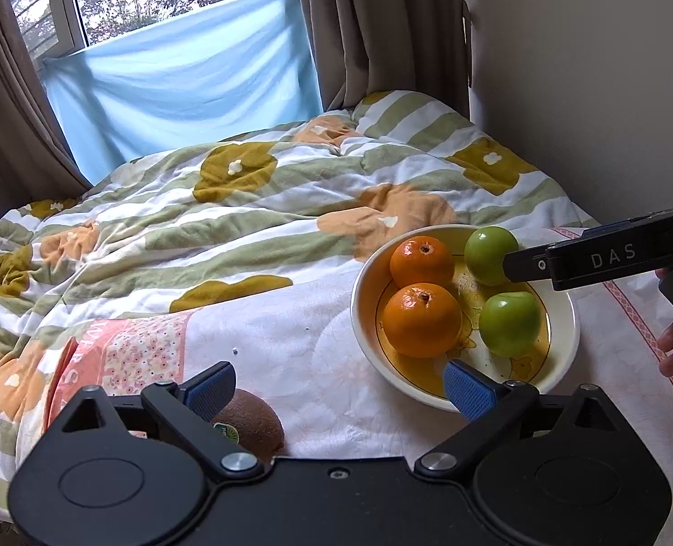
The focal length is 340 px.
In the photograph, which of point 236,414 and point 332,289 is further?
point 332,289

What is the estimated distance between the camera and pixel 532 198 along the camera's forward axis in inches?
25.13

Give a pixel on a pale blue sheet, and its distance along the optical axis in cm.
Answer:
(180, 95), 117.4 cm

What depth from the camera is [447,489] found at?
0.052m

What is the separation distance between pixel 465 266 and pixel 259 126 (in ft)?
4.196

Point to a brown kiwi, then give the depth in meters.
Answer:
[253, 424], 0.211 meters

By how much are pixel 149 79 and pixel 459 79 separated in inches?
49.98

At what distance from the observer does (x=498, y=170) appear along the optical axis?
0.753 meters

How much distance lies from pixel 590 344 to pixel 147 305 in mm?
743

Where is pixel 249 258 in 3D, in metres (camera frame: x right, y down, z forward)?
(-0.173, -0.030, 0.657)

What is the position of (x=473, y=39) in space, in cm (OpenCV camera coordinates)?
(52.8, -92.3, 101.4)

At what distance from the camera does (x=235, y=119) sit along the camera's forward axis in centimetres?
129.9

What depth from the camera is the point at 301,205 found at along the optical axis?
29.95 inches

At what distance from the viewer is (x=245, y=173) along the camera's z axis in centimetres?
85.7

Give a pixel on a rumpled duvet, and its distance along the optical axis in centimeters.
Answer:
(236, 218), 75.4 centimeters

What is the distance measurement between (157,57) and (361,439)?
1.498 m

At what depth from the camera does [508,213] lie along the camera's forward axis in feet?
2.131

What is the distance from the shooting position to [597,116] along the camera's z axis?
0.635 meters

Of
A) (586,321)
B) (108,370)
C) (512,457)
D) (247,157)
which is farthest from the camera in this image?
(247,157)

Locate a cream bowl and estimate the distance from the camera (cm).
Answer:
[564,327], 23.8 cm

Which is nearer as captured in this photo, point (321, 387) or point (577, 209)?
point (321, 387)
